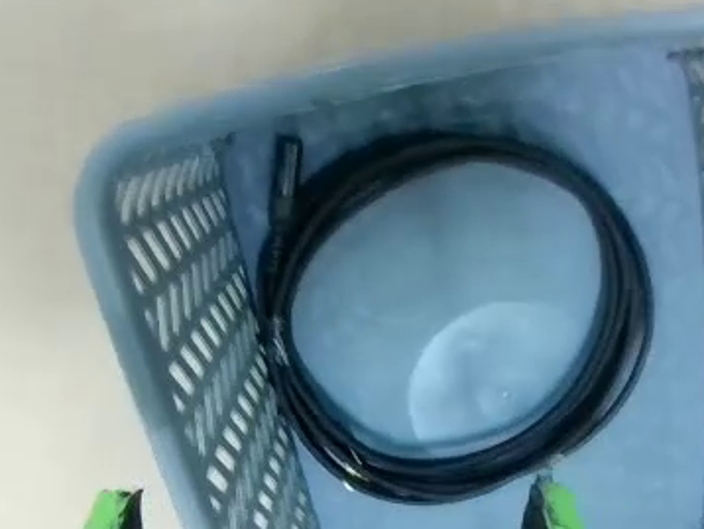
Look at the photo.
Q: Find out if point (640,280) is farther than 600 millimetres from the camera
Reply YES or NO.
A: NO
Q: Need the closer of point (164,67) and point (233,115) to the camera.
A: point (233,115)
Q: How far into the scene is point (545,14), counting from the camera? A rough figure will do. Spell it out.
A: two hundred sixty-nine millimetres
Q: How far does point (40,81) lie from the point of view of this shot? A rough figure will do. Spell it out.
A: two hundred seventy-seven millimetres
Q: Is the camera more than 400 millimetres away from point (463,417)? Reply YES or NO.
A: NO
